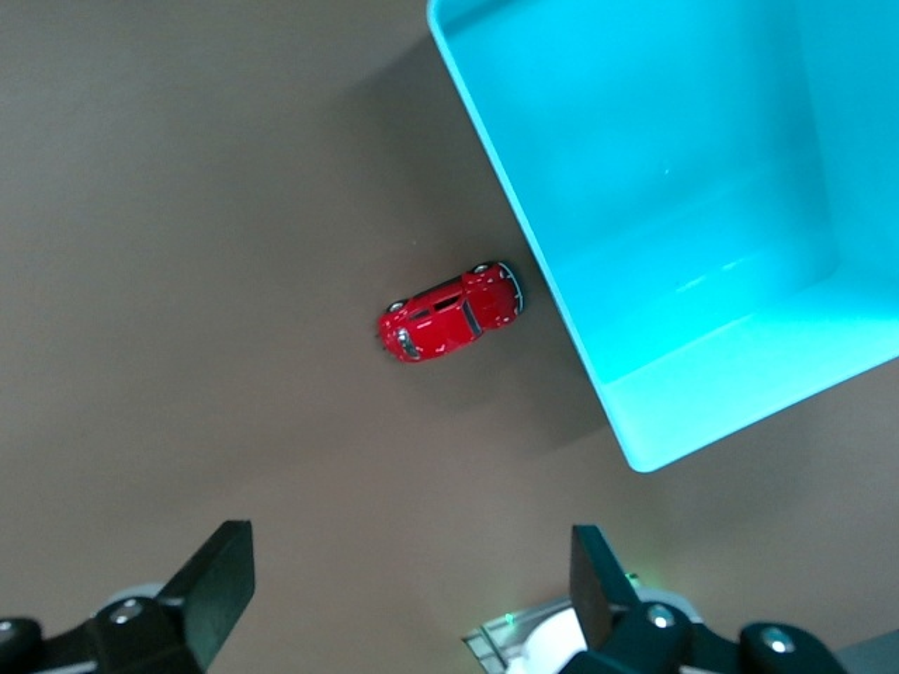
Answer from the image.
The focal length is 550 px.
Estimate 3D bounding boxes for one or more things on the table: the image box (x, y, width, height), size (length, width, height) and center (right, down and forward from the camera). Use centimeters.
- red toy car: [379, 263, 145, 99], [9.8, 4.3, 2.5], [0.1, -1.7, 37.5] cm

